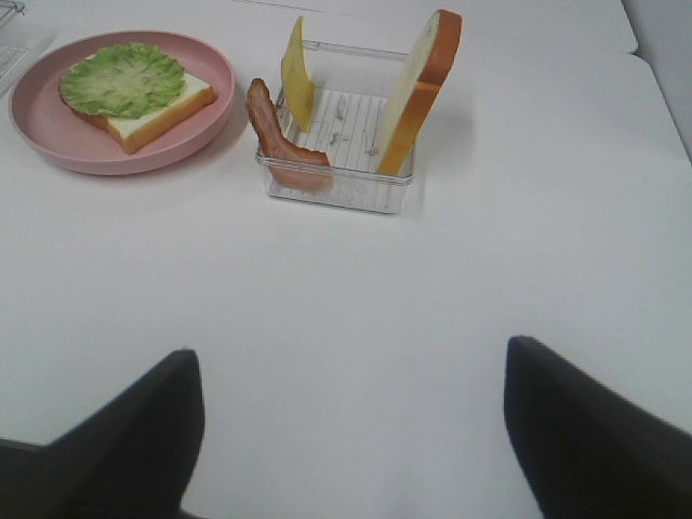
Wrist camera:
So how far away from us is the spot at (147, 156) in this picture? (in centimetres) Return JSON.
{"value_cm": 46.3}
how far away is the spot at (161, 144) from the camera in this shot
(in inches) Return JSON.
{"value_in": 20.1}
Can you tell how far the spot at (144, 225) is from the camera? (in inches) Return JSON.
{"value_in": 17.8}
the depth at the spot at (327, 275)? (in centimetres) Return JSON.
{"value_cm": 42.9}
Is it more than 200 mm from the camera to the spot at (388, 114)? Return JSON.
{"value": true}
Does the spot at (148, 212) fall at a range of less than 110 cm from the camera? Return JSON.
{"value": true}
